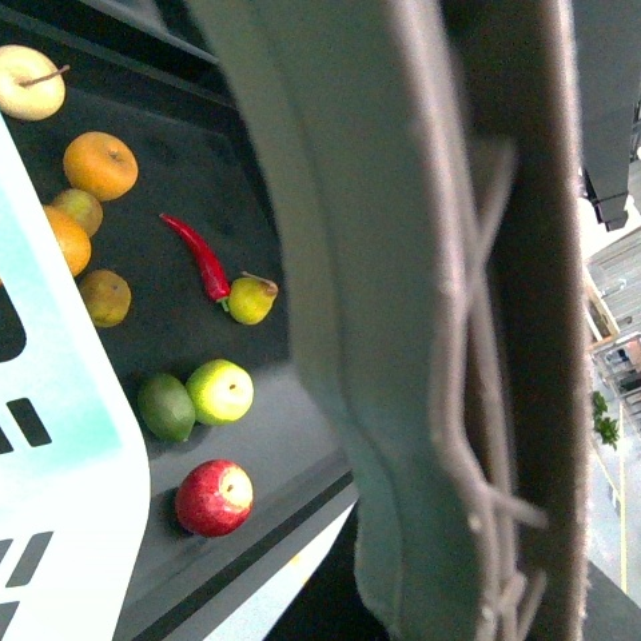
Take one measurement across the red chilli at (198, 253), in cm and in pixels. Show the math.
True span ≈ 12.7 cm
Edge pixels: (177, 219), (226, 299)
Span in the image = √((226 − 177)² + (299 − 219)²) = 94 px
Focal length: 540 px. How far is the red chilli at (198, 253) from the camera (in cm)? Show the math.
Distance = focal length × true span ÷ span in the image = 540 × 12.7 ÷ 94 = 73.0 cm
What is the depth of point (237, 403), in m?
0.591
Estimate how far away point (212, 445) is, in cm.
61.6
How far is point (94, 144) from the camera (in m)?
0.603
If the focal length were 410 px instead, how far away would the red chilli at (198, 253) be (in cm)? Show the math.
Distance = focal length × true span ÷ span in the image = 410 × 12.7 ÷ 94 = 55.4 cm
